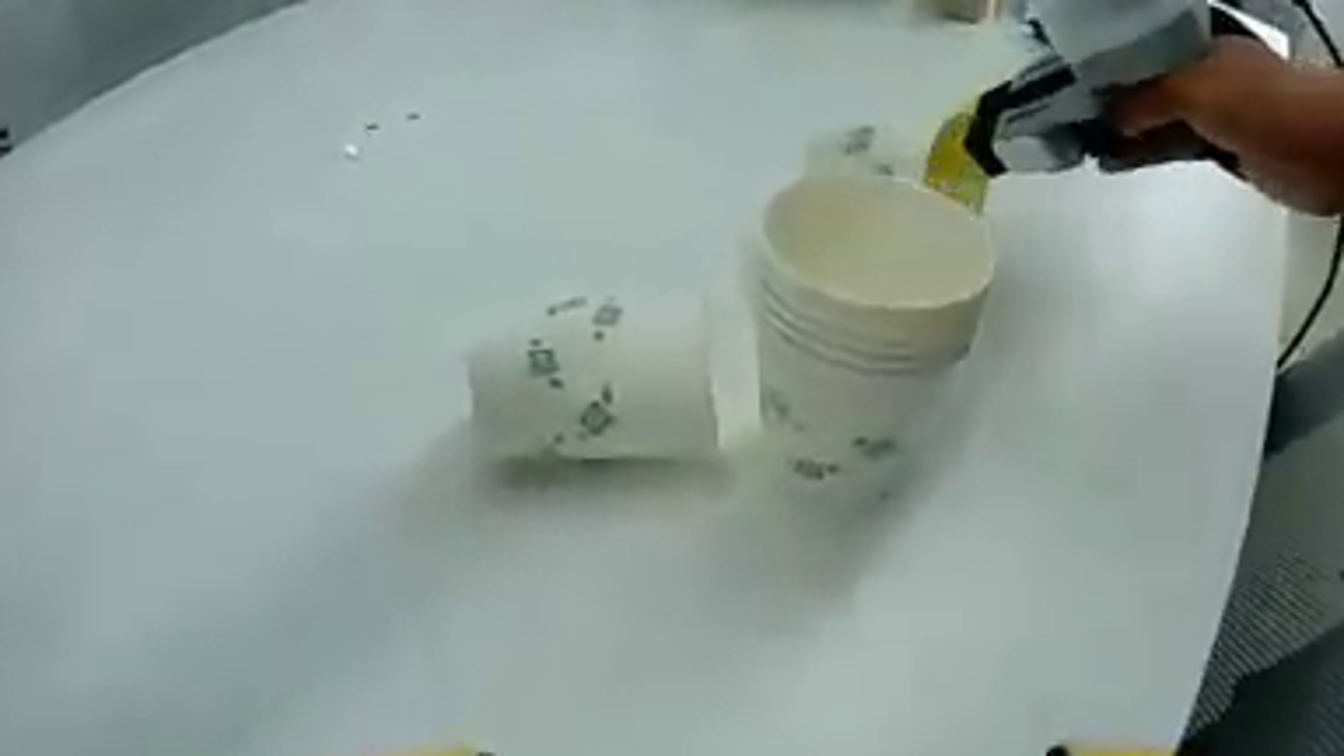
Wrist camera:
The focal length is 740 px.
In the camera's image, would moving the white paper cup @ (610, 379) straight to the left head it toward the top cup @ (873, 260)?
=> no
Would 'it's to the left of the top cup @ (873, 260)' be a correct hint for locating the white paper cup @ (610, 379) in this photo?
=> yes
